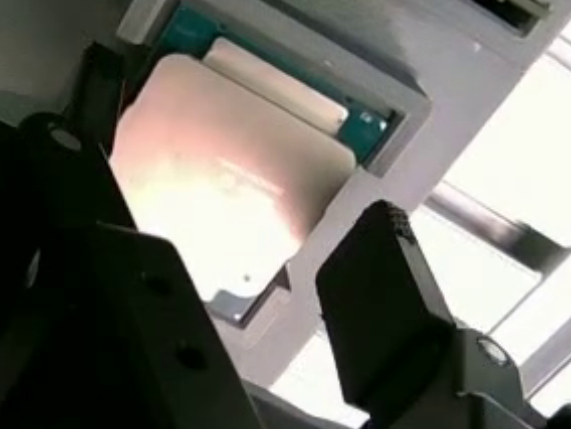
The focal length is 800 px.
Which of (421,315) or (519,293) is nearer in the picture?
(421,315)

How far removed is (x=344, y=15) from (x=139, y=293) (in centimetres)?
8.6

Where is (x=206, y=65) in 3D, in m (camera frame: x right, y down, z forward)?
(-0.014, -0.026, 0.141)

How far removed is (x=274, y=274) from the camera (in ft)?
0.535

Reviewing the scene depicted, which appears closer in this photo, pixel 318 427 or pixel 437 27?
pixel 318 427

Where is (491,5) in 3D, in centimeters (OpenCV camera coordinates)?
(3.2, -3.3, 13.4)

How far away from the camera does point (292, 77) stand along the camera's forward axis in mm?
146

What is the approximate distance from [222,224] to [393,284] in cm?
3.6

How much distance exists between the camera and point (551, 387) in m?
0.215

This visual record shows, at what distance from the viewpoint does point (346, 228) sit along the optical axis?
0.176 m

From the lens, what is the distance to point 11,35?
0.146 metres

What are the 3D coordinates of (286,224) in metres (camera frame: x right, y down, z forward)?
(0.000, 0.002, 0.157)

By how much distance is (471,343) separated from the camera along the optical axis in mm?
124

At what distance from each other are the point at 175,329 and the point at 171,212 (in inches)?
2.80

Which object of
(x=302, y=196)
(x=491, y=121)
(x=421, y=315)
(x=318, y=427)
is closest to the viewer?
(x=318, y=427)

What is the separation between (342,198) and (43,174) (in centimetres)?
8.1

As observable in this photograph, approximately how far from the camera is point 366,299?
143 millimetres

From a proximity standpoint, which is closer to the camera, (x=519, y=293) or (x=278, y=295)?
(x=278, y=295)

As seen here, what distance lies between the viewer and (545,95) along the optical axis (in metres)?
0.174

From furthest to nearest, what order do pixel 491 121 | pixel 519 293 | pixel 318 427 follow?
pixel 519 293
pixel 491 121
pixel 318 427

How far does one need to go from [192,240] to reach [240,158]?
0.020 m

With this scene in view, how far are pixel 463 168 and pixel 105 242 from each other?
0.107 metres

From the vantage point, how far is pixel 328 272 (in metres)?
0.158
